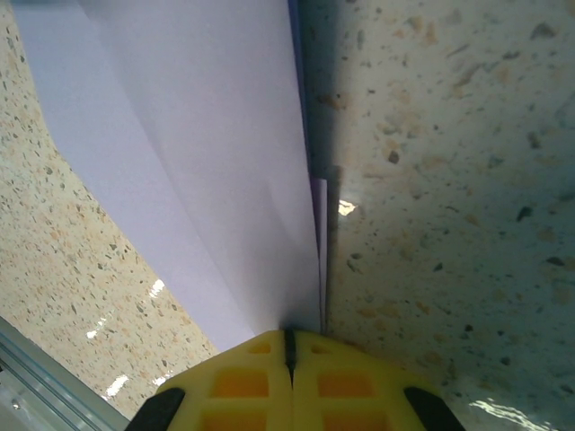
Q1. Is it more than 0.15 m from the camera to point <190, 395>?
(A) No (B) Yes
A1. A

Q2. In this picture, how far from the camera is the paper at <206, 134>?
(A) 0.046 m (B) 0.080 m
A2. B

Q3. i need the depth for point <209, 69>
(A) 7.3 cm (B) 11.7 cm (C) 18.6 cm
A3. A

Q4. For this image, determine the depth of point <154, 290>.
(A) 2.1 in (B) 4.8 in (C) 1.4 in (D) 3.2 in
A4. B

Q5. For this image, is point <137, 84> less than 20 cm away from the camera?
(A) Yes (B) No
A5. A

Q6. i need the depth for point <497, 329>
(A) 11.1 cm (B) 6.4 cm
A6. B

